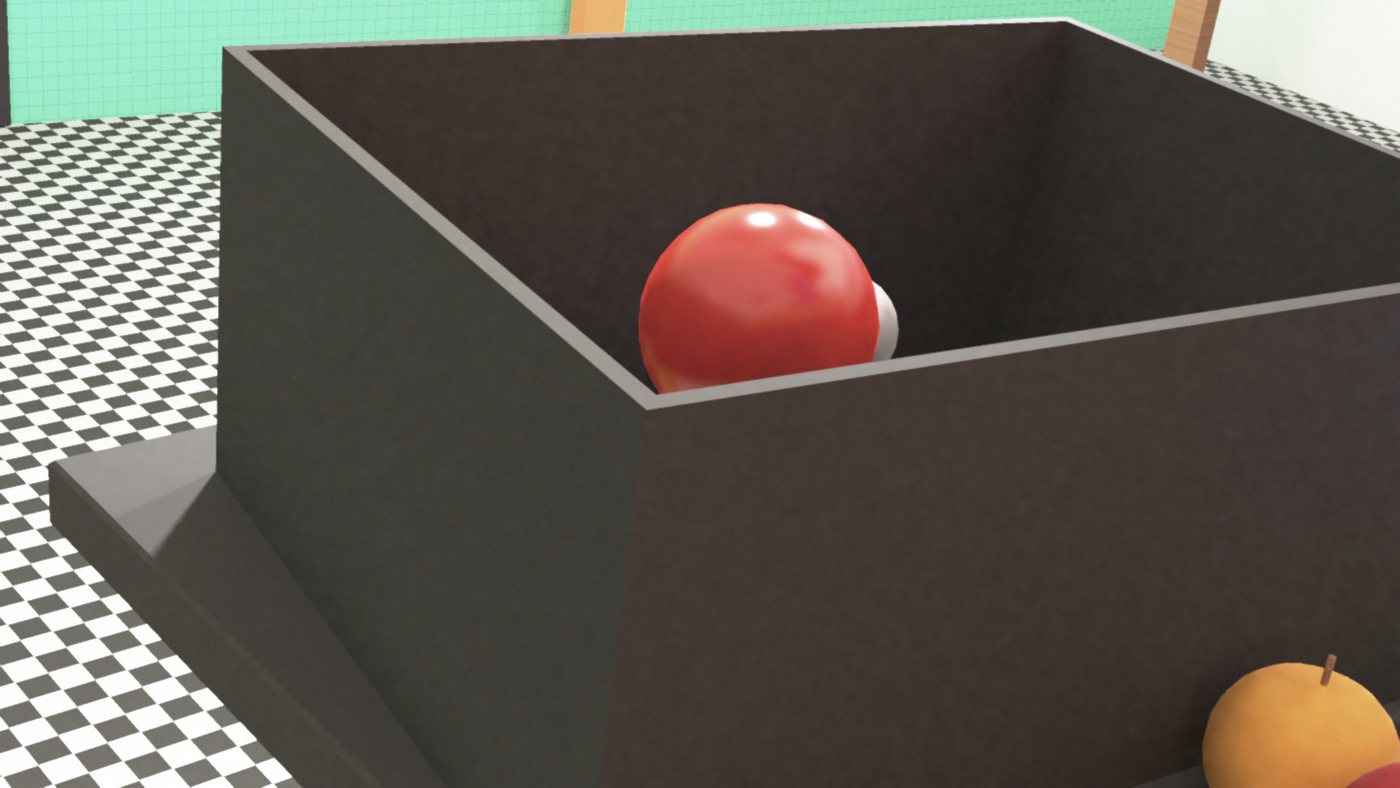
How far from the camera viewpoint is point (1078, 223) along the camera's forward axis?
0.87m

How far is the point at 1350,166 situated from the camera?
2.428ft

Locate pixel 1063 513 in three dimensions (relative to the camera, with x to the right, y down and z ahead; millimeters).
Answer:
(104, 34, 540)

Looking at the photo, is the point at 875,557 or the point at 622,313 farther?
the point at 622,313

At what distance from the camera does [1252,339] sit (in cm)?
55.1

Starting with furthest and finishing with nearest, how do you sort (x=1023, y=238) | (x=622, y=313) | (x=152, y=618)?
1. (x=1023, y=238)
2. (x=622, y=313)
3. (x=152, y=618)

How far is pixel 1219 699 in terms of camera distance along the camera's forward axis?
1.986 ft

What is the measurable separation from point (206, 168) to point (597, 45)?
2.78m

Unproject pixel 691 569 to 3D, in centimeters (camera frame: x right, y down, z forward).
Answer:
(-0.2, 4.4, 47.1)

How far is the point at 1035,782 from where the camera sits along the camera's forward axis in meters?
0.59

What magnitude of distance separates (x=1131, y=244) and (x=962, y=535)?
1.193ft

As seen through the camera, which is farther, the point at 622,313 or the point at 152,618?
the point at 622,313

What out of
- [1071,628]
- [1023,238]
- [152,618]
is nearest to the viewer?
[1071,628]

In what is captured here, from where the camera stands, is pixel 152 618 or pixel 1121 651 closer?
pixel 1121 651

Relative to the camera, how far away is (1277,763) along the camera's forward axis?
1.879 feet

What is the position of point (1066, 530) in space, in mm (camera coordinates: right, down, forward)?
(106, 39, 544)

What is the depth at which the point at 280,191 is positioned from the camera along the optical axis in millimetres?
632

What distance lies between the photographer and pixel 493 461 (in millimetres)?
516

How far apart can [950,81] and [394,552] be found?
379 millimetres

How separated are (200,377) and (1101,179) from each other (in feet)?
6.46

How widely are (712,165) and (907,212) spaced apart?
115 mm

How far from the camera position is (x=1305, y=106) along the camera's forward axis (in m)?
4.74

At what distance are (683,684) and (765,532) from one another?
46 millimetres
